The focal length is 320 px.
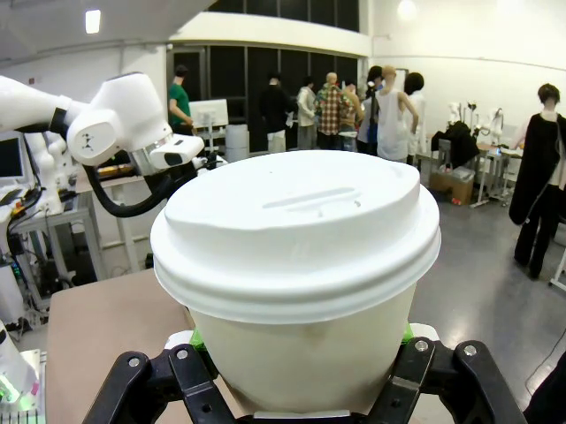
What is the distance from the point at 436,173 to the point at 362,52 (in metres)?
4.523

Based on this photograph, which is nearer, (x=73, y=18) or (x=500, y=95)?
(x=73, y=18)

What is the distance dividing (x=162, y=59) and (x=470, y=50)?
6.068 m

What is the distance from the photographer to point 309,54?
21.995 feet

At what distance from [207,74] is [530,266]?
6.187 meters

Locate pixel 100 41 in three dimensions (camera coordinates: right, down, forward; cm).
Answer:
(-326.8, -318.4, 446.9)

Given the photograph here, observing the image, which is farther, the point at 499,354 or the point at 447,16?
the point at 447,16

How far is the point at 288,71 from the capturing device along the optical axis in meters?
6.630

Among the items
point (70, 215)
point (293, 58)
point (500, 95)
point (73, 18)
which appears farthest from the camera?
point (293, 58)

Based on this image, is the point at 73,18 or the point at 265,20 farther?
the point at 265,20

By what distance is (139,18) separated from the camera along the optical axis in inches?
143.88

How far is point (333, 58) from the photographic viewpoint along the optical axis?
7023 mm

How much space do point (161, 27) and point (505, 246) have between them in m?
5.750

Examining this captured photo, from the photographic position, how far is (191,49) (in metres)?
5.580

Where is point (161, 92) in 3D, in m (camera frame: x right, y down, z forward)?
(-2.390, -2.488, 5.686)

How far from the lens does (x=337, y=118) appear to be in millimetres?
4255

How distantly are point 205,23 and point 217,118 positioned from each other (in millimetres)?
2320

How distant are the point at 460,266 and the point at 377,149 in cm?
150.4

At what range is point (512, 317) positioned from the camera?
72.78 inches

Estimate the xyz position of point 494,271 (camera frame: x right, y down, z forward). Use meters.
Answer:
(1.908, 0.476, 2.437)

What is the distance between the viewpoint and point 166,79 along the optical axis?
5.645m

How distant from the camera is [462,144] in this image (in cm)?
374.8

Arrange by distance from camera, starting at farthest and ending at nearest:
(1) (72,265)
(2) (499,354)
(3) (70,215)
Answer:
(1) (72,265)
(3) (70,215)
(2) (499,354)
